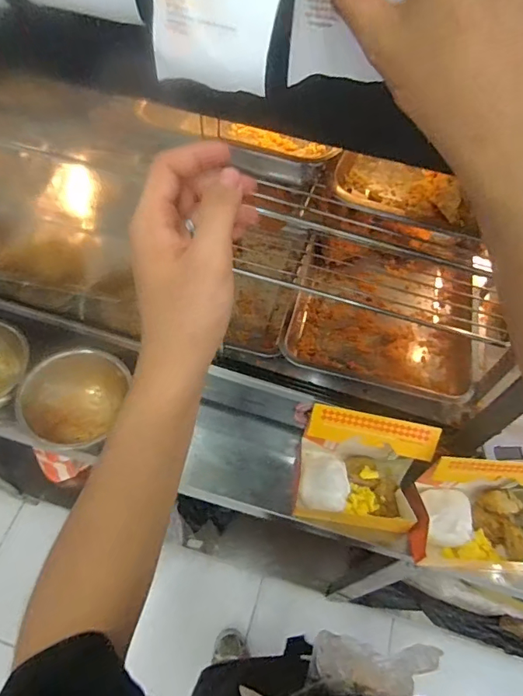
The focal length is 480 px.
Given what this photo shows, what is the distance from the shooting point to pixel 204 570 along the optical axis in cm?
132.7

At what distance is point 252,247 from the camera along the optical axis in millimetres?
651

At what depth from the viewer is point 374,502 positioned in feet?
2.35

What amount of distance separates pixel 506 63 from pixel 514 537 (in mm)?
672

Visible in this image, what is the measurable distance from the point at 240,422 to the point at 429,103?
62.2 cm

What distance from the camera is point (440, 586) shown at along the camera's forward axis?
1111mm

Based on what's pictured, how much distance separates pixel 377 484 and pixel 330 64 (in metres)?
0.59

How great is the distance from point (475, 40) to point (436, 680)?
5.032ft

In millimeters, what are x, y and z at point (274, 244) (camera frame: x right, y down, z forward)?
(18, -139, 647)

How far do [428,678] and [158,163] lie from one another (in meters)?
1.49

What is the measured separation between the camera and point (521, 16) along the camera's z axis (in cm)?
21.4

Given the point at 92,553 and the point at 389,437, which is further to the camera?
the point at 389,437

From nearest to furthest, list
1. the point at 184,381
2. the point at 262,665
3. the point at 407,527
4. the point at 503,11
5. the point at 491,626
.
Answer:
the point at 503,11 → the point at 184,381 → the point at 262,665 → the point at 407,527 → the point at 491,626

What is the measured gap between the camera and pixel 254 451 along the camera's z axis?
2.613ft

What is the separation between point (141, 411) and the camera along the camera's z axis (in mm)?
285

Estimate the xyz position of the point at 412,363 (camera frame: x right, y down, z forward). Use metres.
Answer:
(0.227, 0.024, 0.721)

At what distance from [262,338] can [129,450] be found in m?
0.47

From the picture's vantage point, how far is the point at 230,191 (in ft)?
0.90

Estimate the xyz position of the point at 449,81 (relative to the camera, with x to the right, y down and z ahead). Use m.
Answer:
(0.089, -0.126, 0.230)

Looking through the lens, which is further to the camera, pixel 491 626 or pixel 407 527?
pixel 491 626

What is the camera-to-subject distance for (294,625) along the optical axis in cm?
131.2

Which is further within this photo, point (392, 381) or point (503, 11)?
point (392, 381)

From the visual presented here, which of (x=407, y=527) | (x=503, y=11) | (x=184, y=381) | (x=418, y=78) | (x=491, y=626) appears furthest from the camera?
(x=491, y=626)
